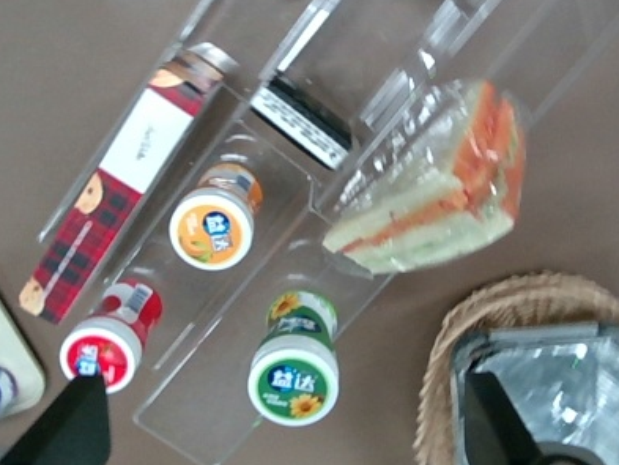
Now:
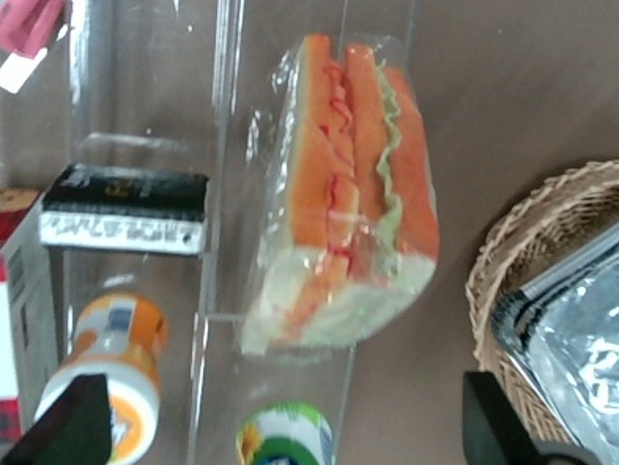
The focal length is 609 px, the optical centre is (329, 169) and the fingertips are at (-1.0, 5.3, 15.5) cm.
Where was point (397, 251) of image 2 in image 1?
[499, 209]
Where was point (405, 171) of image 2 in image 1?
[511, 177]
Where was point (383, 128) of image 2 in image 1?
[506, 151]
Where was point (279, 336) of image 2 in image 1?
[368, 236]
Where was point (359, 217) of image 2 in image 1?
[488, 181]
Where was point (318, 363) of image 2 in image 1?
[363, 278]
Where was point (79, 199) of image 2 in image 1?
[287, 93]
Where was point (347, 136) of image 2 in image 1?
[488, 142]
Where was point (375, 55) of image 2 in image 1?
[515, 115]
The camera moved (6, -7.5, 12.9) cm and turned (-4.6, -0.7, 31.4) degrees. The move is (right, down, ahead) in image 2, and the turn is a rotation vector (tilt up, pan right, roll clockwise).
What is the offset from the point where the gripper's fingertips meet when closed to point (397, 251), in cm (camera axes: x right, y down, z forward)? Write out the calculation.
Match in image 1: (499, 209)
Lens distortion: small
Corrected for the turn = (499, 209) rotated by (4.6, 0.7, -31.4) degrees = (490, 65)
Disparity in y = 65 - 251 = -186 px
Pixels from centre = 65 - 169 = -104 px
Depth = (focal length · move down - pixels from centre · move ahead) / disparity = (609 · (-7.5) - (-104) · 12.9) / (-186) = (-4567.5 - (-1341.6)) / (-186) = -3225.9 / (-186) = 17.3 cm
Right of the camera = (x - centre x) · depth / focal length = (397 - 329) · 17.3 / 609 = 1.9 cm
Down from the camera = (y - centre y) · depth / focal length = (251 - 169) · 17.3 / 609 = 2.3 cm
From the fingertips = (right, down, depth) - fingertips = (1.9, 2.3, 17.3) - (-1.0, 5.3, 15.5) = (2.9, -3.0, 1.8) cm
Is that point where the fingertips would close? no
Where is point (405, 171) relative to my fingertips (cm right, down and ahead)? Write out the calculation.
Match in image 1: (511, 177)
Lens distortion: small
Corrected for the turn = (511, 177) rotated by (4.6, 0.7, -31.4) degrees = (484, 31)
Disparity in y = 31 - 171 = -140 px
Pixels from centre = 31 - 169 = -138 px
Depth = (focal length · move down - pixels from centre · move ahead) / disparity = (609 · (-7.5) - (-138) · 12.9) / (-140) = (-4567.5 - (-1780.2)) / (-140) = -2787.3 / (-140) = 19.9 cm
Right of the camera = (x - centre x) · depth / focal length = (405 - 329) · 19.9 / 609 = 2.5 cm
Down from the camera = (y - centre y) · depth / focal length = (171 - 169) · 19.9 / 609 = 0.1 cm
From the fingertips = (right, down, depth) - fingertips = (2.5, 0.1, 19.9) - (-1.0, 5.3, 15.5) = (3.5, -5.2, 4.4) cm
Is that point where the fingertips would close? no
